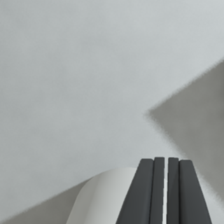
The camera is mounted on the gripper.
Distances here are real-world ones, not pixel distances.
Query: How far off is the point at (106, 198) from the point at (77, 150)? Reply in plain English.
Result: It comes to 44 mm.
Query: Is the separation between the point at (77, 150) and the camera under 600 mm? Answer yes or no.
Result: Yes.
Query: In this picture, how far from the camera is the point at (91, 46)? Reply in plain English.
Result: 266 mm from the camera.
Query: Work out how far the point at (189, 18) is from the camera's viewpoint. Reply in plain English.
Result: 250 mm.
Query: How far away from the viewer does the point at (90, 201) sit? Reply in plain English.
Result: Approximately 270 mm.
